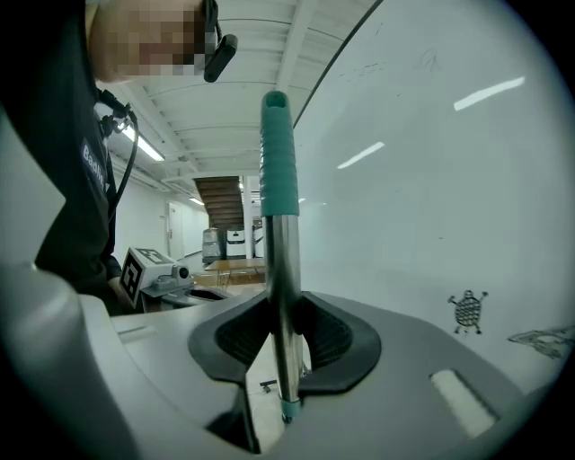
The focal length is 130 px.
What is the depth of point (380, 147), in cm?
19.8
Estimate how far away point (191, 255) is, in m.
4.79
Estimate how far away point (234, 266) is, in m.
1.76
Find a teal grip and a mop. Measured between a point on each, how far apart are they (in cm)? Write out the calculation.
Teal grip: at (278, 152), depth ≈ 7.6 cm
Mop: at (280, 261), depth ≈ 7.8 cm
Difference in the image plane ≈ 6.6 cm
Depth difference = 7.8 − 7.6 = 0.2 cm
Distance = √(difference in the image plane² + depth difference²) = √(6.6² + 0.2²) = 6.6 cm
